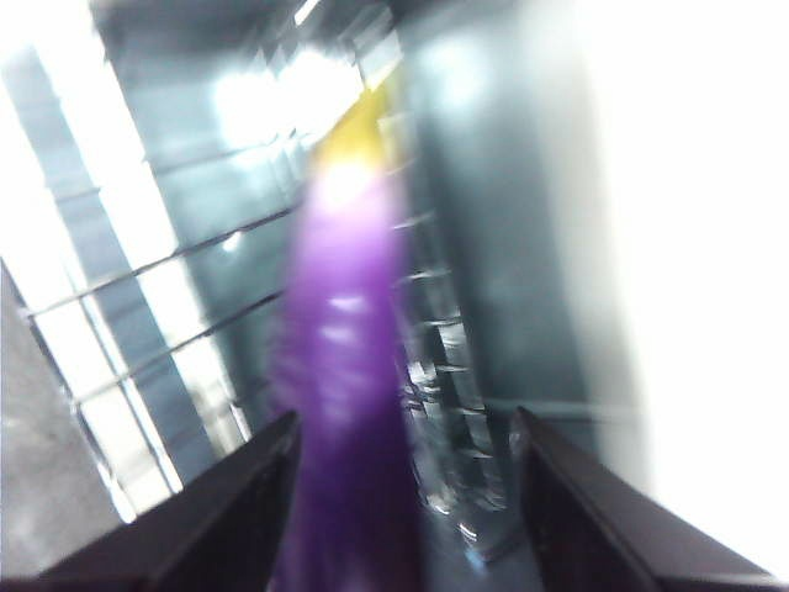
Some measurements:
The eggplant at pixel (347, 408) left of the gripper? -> yep
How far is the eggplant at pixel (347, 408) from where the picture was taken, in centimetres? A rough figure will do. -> 14 cm
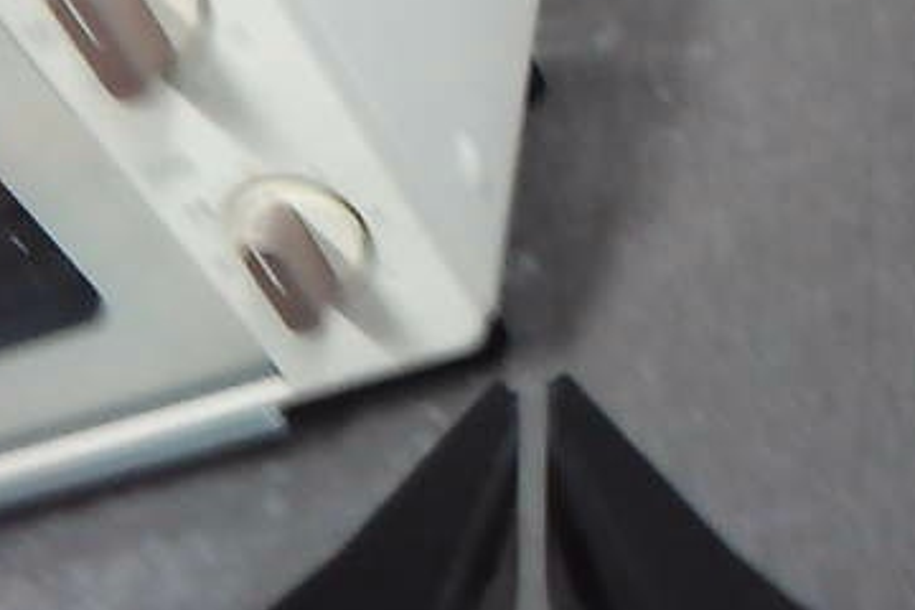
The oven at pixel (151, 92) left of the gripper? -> yep
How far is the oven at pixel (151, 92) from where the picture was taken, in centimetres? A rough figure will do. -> 27 cm
